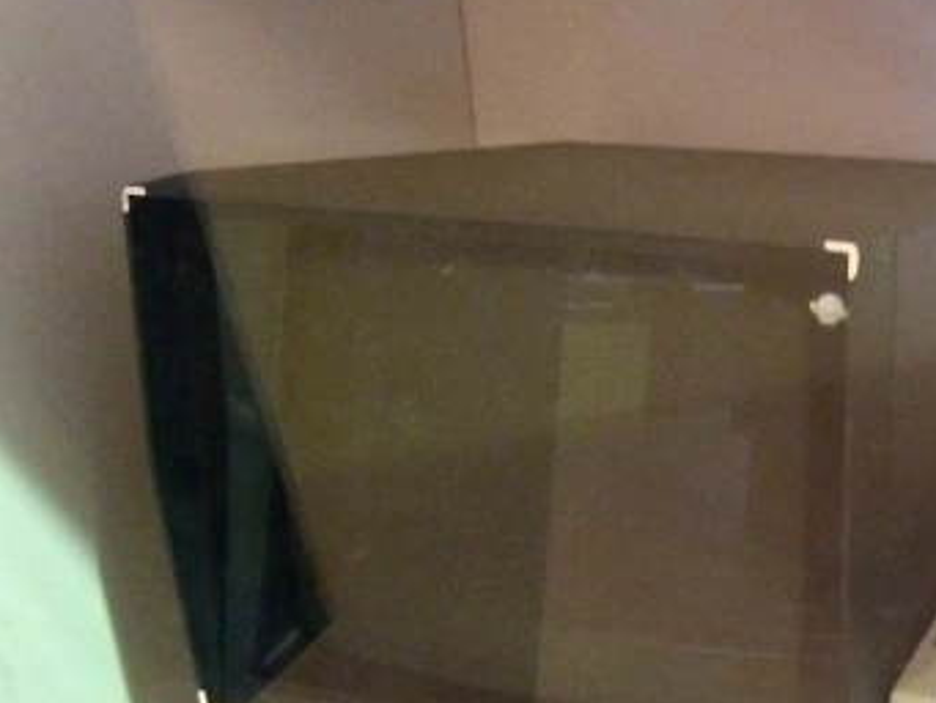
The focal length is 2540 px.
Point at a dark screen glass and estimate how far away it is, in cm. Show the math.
Pixel: (547, 490)
Endpoints: (212, 248), (838, 671)
Apparent size = sqrt((838 - 212)^2 + (671 - 248)^2) = 756 px
Physical size ≈ 25.2 cm
Distance from the camera = focal length * physical size / apparent size = 2540 * 25.2 / 756 = 84.7 cm
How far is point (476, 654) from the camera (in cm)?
87.8
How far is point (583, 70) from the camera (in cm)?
106.0
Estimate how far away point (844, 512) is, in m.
0.778
